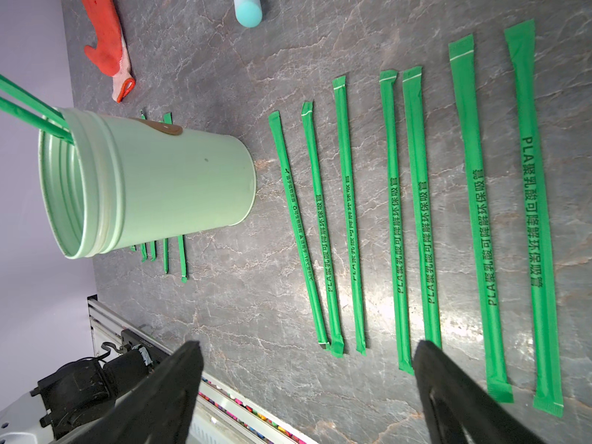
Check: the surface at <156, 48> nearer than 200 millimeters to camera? nope
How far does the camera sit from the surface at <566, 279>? 15.1 centimeters
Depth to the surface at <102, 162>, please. 17.2 centimeters
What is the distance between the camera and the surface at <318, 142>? 23.7 centimeters
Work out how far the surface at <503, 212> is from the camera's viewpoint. 16.4 centimeters
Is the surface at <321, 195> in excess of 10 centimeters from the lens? yep
